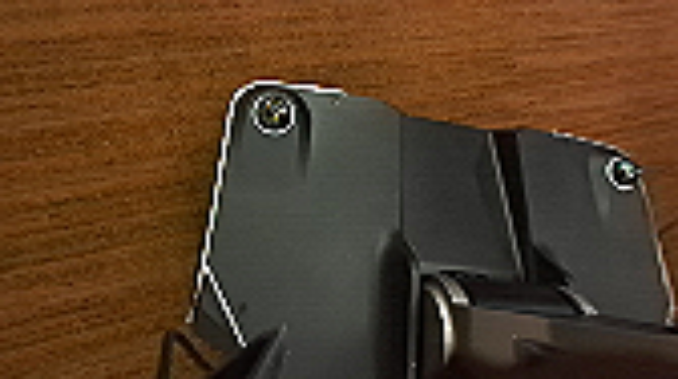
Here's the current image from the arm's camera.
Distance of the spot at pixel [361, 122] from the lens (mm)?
487
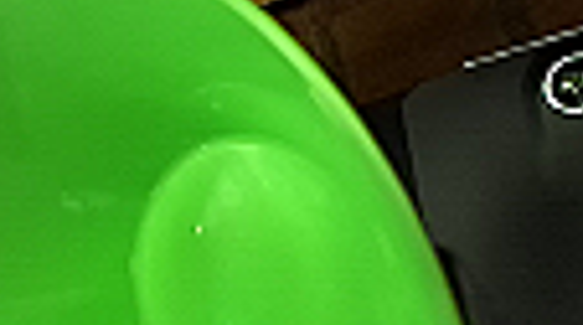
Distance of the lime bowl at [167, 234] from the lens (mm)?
182
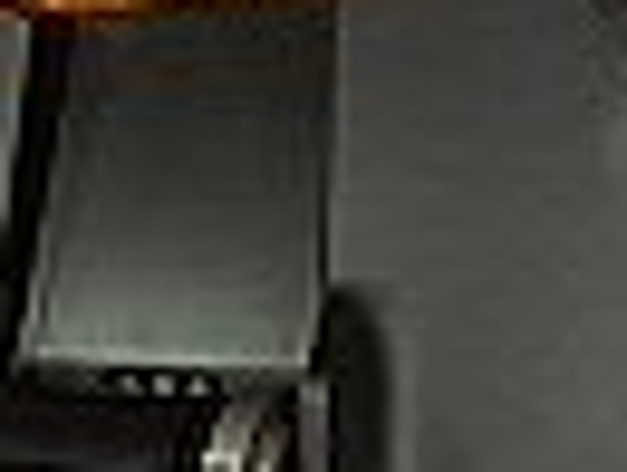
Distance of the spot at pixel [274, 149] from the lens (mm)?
489
